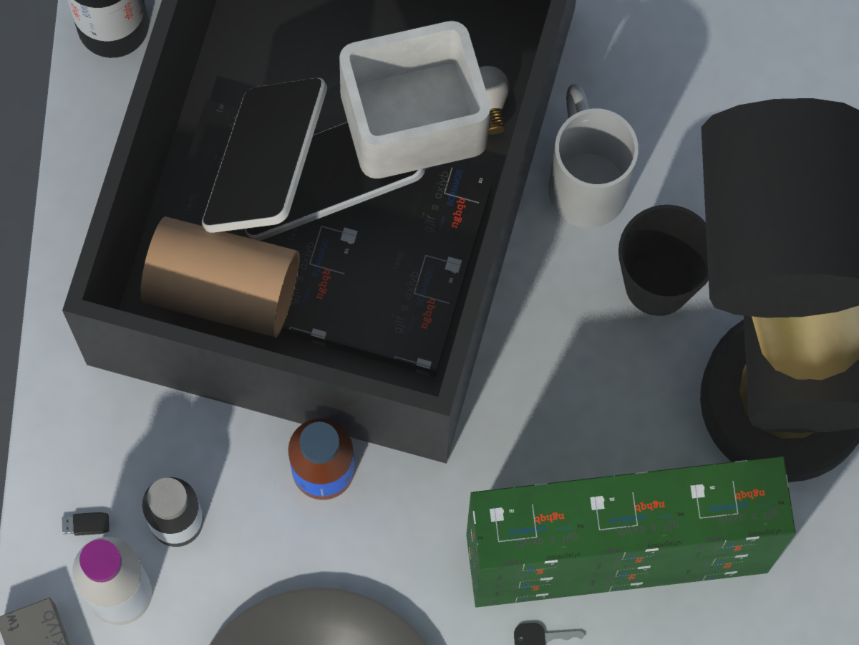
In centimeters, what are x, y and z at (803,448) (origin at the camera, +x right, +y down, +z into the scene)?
(29.4, 9.9, 227.4)

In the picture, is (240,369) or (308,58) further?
(308,58)

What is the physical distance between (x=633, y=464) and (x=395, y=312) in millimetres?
225

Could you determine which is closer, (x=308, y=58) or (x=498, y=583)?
(x=498, y=583)

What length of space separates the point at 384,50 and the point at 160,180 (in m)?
0.24

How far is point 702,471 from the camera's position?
2128mm

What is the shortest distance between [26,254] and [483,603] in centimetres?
95.9

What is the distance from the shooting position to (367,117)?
226.8 centimetres

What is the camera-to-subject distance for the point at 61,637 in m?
2.23

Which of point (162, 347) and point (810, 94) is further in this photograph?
point (810, 94)

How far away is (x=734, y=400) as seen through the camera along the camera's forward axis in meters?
2.28

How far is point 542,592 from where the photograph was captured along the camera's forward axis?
88.26 inches

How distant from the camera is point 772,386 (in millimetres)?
2101

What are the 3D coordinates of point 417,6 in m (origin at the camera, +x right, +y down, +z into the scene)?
(-0.010, -0.262, 2.400)

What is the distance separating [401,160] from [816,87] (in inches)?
15.01

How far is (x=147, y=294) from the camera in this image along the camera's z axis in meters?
2.23

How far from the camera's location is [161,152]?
233.2 centimetres
